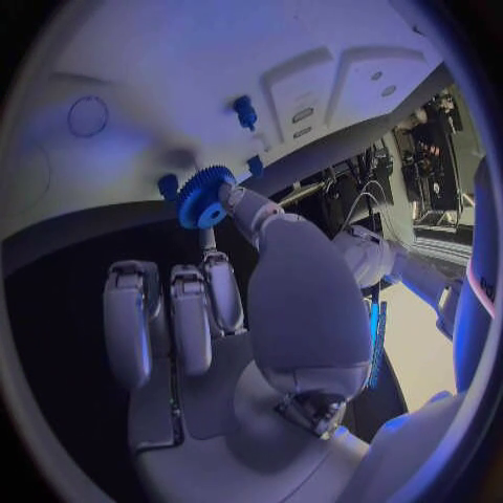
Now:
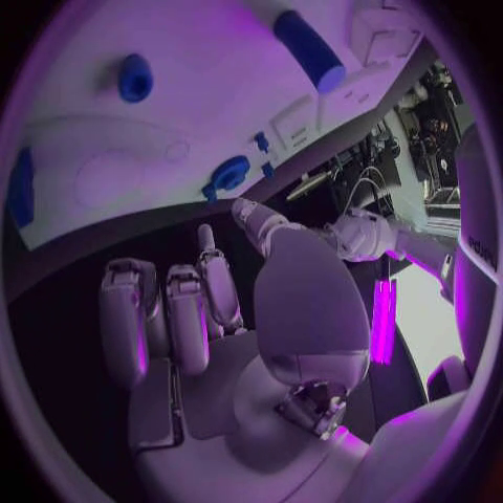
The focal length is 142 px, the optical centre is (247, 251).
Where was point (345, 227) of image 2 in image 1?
[348, 249]
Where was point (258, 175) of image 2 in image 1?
[243, 173]
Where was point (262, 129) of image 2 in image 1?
[249, 92]
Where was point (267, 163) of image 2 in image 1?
[256, 157]
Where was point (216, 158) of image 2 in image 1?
[169, 133]
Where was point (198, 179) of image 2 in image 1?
[147, 167]
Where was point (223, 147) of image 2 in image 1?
[178, 112]
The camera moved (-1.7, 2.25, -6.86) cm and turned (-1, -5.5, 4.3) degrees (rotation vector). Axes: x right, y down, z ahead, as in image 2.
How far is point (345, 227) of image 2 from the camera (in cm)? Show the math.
In image 1: (348, 249)
Lens distortion: too large to triangulate
Depth by eye ≈ 26.5 cm
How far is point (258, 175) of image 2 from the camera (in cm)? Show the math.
In image 1: (243, 173)
Lens distortion: too large to triangulate
Depth by eye ≈ 29.2 cm
